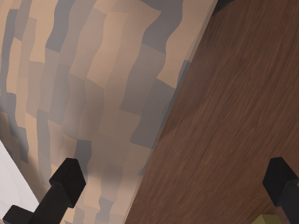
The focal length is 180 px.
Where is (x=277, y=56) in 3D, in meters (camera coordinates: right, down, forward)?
(0.660, -0.300, 0.725)

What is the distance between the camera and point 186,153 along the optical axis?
3.249ft

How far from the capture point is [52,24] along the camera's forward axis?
76 millimetres

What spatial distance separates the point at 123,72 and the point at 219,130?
92.9cm

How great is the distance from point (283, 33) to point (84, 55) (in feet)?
3.33

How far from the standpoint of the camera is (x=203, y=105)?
879 millimetres

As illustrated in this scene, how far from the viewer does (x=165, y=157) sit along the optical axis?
40.08 inches

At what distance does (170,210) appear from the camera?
3.906 ft

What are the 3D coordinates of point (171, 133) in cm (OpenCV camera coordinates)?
(11.8, 12.0, 95.8)

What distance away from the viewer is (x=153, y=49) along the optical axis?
0.247 ft

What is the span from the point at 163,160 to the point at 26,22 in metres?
1.02

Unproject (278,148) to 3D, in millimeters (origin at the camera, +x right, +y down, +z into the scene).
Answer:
(821, 242, 908)

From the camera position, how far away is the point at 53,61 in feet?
0.27

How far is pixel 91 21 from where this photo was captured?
0.07 meters

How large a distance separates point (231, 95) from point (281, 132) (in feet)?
1.45

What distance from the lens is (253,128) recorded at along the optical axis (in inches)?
34.91
